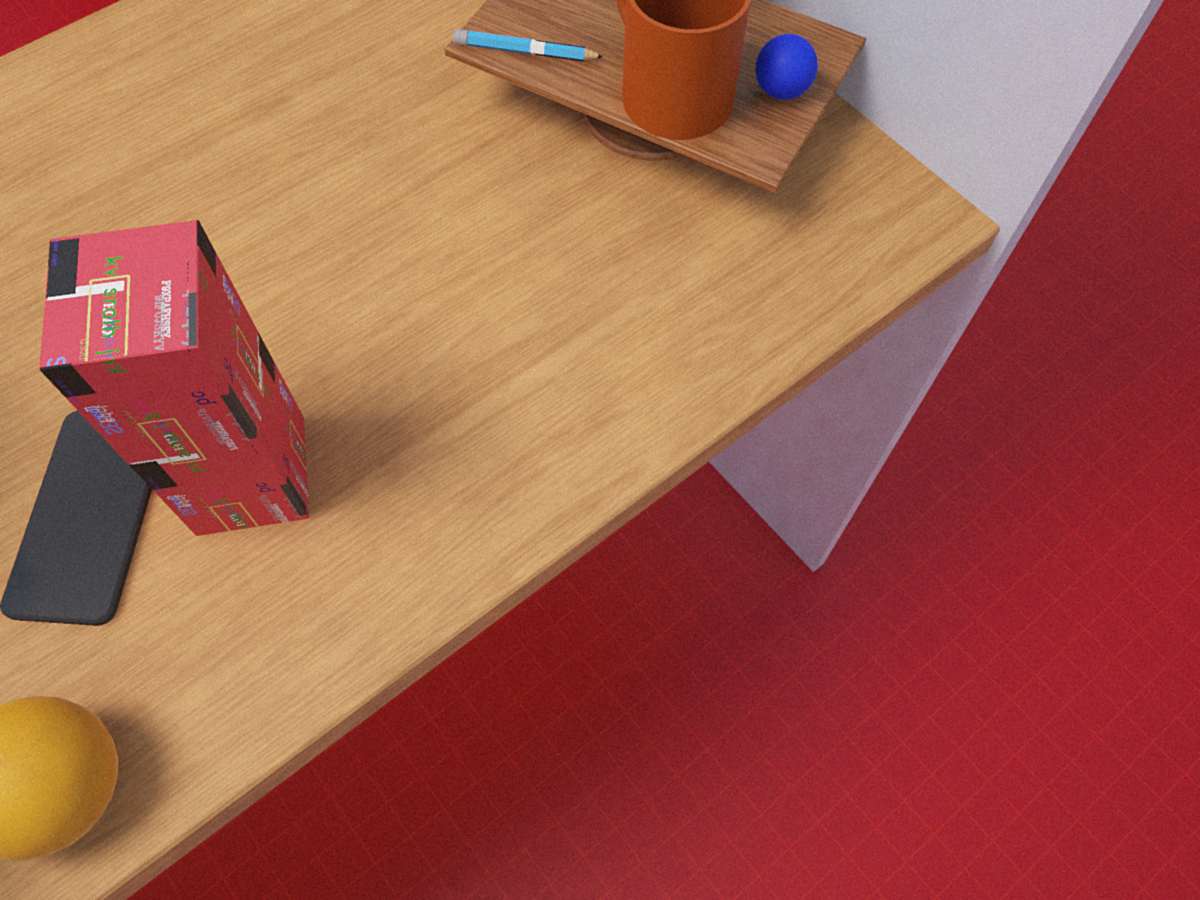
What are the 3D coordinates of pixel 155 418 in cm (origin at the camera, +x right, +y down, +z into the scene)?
(-22.2, -1.6, 50.3)

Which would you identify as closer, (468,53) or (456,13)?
(468,53)

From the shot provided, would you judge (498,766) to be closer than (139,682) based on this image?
No

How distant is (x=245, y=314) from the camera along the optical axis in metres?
0.55

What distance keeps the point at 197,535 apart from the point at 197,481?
76 millimetres

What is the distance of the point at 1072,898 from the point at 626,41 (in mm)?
1131

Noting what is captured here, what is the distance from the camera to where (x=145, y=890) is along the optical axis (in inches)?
47.76

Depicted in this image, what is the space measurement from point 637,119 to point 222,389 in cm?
35.7

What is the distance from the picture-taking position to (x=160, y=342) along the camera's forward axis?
45.7 centimetres

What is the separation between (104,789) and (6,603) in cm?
15.0

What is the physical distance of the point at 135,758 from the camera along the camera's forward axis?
1.876 feet

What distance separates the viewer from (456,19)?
2.756ft

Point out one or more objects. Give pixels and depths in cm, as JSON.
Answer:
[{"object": "phone", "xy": [78, 533], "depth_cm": 62.4}, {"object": "box", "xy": [175, 374], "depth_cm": 47.3}]

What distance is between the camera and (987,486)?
57.63 inches

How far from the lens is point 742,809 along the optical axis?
4.138 feet

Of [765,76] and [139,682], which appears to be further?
[765,76]

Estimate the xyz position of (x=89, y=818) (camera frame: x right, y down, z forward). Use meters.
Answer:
(-0.264, 0.191, 0.521)

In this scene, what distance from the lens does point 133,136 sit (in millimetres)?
779
